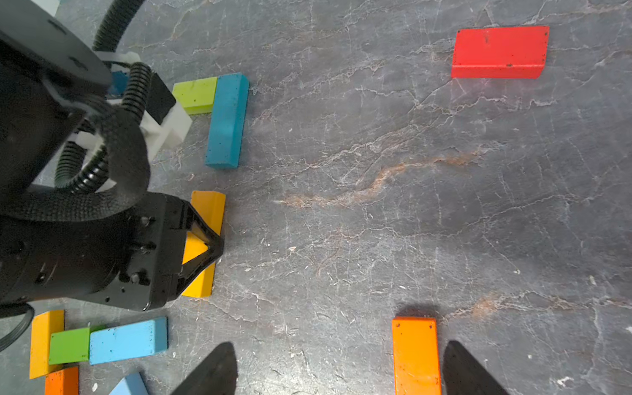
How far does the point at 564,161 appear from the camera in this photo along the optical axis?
0.587ft

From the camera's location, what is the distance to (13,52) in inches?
3.95

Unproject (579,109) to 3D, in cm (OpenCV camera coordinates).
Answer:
(18.3, -5.7, 18.1)

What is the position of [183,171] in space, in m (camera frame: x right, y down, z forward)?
(-0.140, -0.026, 0.320)

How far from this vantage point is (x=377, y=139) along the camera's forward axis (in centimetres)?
23.7

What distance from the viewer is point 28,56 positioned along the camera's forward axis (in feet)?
0.33

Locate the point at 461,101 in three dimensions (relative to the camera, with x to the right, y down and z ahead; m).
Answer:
(0.116, -0.071, 0.215)

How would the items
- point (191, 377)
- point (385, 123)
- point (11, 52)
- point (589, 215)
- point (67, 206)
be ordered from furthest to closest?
point (385, 123), point (589, 215), point (67, 206), point (11, 52), point (191, 377)

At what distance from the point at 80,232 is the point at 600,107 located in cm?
32.6

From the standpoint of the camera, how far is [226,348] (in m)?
0.09

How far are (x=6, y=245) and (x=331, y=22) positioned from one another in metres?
0.28

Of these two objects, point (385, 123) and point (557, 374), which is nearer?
point (557, 374)

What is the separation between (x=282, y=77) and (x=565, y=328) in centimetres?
29.7

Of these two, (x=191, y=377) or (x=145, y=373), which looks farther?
(x=145, y=373)

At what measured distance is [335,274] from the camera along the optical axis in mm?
228

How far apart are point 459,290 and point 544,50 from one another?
0.547 feet

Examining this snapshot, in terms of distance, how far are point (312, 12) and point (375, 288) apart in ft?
0.85

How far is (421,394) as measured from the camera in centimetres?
17.5

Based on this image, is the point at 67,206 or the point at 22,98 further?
the point at 67,206

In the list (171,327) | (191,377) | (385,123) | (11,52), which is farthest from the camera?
(171,327)

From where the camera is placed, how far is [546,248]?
17.3 cm

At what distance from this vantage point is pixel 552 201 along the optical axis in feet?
0.58

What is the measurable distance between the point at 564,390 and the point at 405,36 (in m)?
0.27
